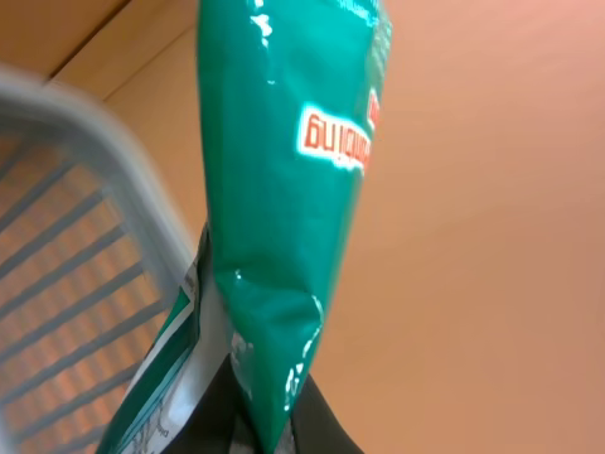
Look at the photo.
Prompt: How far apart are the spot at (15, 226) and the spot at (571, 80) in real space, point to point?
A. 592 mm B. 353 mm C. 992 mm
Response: A. 592 mm

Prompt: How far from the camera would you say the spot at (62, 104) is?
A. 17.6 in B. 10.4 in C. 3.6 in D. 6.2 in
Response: B. 10.4 in

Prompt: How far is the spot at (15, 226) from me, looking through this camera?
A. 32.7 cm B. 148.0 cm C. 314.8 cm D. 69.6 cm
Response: A. 32.7 cm

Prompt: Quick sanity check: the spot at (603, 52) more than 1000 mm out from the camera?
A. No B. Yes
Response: A. No

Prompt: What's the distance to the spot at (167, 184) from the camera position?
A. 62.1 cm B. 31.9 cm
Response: A. 62.1 cm

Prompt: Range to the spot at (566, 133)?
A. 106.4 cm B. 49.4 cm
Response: B. 49.4 cm

